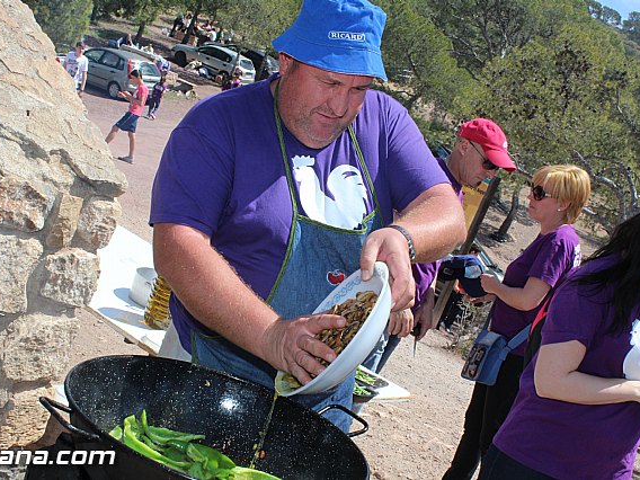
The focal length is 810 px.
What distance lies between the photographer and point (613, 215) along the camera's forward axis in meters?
17.3

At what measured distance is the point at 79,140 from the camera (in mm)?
2872

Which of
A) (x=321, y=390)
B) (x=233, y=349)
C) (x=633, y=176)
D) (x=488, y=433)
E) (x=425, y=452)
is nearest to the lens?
(x=321, y=390)

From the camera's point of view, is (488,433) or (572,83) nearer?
(488,433)

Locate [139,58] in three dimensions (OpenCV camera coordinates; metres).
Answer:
(-5.64, -5.67, 25.06)

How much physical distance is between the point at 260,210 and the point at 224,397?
0.51 metres

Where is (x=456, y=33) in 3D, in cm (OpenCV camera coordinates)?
(636, -961, 3760)

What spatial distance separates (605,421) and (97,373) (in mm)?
1745

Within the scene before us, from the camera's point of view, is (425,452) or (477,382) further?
(425,452)

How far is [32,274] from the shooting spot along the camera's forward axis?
276cm

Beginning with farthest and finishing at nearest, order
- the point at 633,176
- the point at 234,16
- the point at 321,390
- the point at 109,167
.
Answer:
the point at 234,16 > the point at 633,176 > the point at 109,167 > the point at 321,390

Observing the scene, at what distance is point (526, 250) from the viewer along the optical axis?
428 centimetres

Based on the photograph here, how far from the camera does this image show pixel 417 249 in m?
2.19

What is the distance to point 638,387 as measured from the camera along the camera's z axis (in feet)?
8.88

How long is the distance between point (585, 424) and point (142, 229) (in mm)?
7481

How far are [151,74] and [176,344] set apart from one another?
75.7 feet

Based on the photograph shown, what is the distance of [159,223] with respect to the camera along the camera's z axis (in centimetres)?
211

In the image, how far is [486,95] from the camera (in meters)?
18.6

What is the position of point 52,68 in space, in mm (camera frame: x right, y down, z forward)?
(-1082, -695, 3245)

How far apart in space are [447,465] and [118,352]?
242cm

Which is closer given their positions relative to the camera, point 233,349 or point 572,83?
point 233,349

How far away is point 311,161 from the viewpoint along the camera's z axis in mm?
2326

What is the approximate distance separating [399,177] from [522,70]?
57.1 feet
